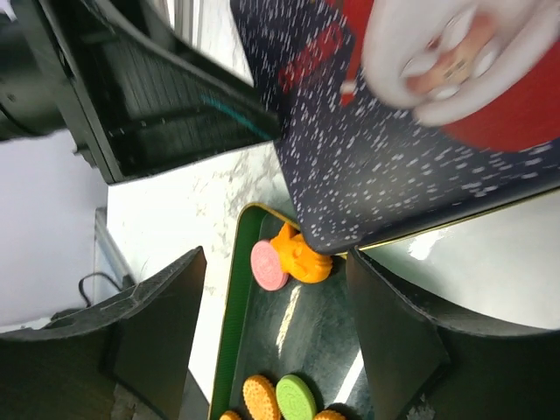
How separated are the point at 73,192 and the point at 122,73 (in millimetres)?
662

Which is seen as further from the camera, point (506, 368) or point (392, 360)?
point (392, 360)

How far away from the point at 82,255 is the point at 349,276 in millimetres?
817

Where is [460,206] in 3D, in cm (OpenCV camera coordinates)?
(6.6, -0.1, 12.2)

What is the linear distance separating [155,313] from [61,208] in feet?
2.46

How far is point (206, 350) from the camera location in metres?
0.43

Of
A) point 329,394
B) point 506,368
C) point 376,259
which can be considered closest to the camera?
point 506,368

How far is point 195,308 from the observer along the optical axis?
0.444ft

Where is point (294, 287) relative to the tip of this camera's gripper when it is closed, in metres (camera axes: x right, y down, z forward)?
(0.015, 0.043, 0.138)

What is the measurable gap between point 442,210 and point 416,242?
0.08m

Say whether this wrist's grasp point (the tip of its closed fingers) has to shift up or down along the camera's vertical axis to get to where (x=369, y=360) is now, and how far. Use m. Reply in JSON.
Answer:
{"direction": "down", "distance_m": 0.030}

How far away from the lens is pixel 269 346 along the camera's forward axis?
0.32 metres

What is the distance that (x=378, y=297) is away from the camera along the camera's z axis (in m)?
0.10

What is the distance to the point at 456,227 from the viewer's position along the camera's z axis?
190 mm

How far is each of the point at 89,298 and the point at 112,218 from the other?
0.33 m

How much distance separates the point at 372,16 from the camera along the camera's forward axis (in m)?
0.14

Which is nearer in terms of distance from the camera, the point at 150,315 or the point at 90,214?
the point at 150,315

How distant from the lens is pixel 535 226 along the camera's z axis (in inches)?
6.30

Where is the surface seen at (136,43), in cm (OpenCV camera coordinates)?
(-5.9, -7.0, 14.1)

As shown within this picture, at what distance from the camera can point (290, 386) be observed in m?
0.29

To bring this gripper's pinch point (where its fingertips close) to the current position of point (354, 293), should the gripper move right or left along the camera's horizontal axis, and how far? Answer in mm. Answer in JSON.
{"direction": "right", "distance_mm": 32}

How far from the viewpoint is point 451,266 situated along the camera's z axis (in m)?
0.19

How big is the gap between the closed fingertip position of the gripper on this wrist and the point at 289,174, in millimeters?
51

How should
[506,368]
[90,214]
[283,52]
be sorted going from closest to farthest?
[506,368]
[283,52]
[90,214]

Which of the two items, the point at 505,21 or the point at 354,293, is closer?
the point at 505,21

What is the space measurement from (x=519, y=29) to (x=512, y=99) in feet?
0.07

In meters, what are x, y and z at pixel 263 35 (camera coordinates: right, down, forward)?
(-0.008, -0.094, 0.182)
